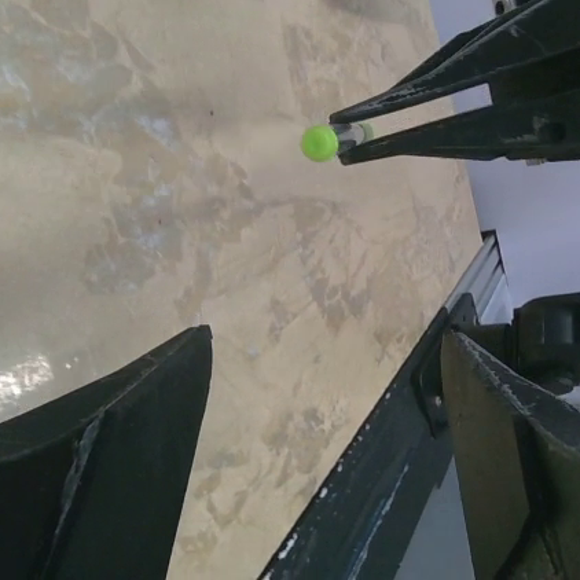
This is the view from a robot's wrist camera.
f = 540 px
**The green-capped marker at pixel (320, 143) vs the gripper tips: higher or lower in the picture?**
Higher

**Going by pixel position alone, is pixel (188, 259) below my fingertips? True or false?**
False

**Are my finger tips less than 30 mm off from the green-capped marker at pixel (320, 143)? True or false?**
False

